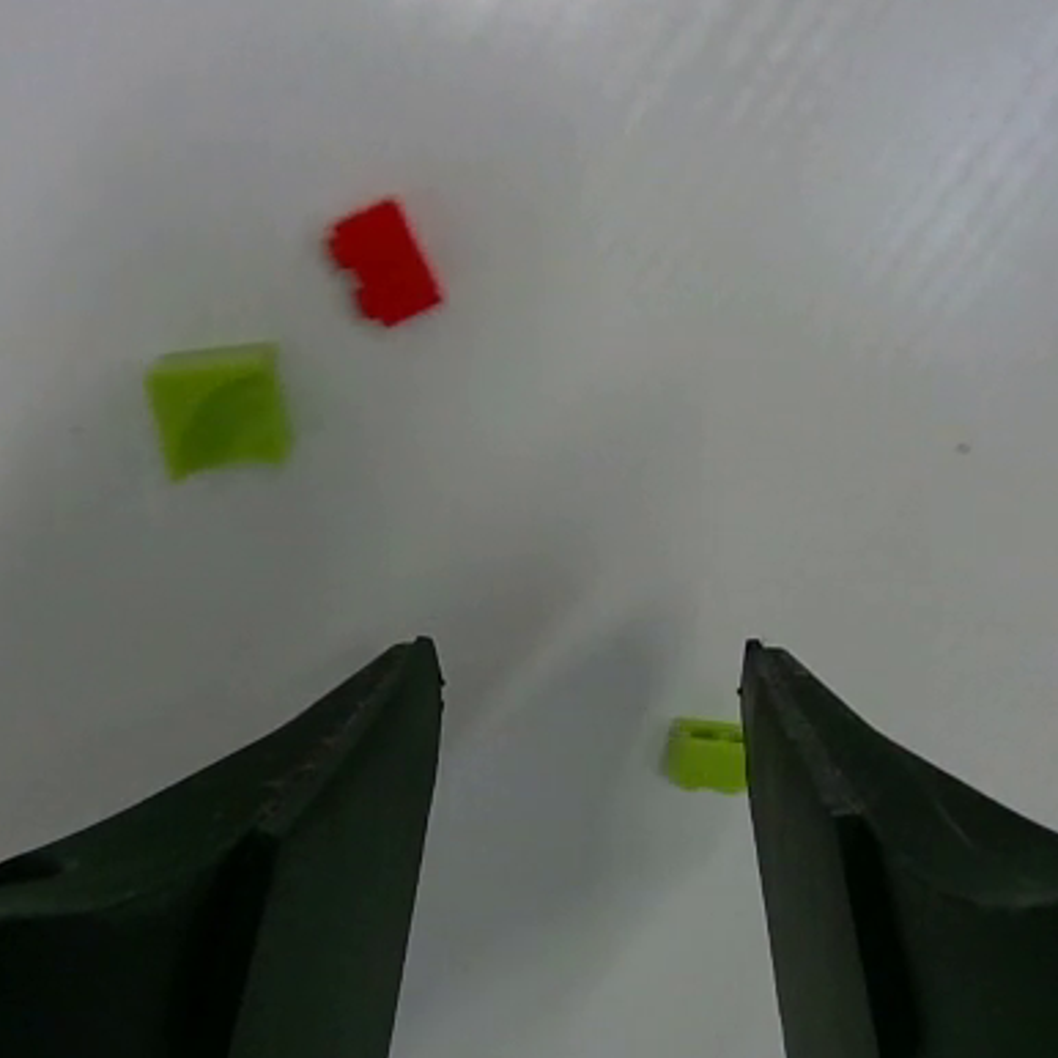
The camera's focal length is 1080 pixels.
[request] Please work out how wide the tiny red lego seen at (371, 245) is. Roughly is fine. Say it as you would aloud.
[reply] one centimetre
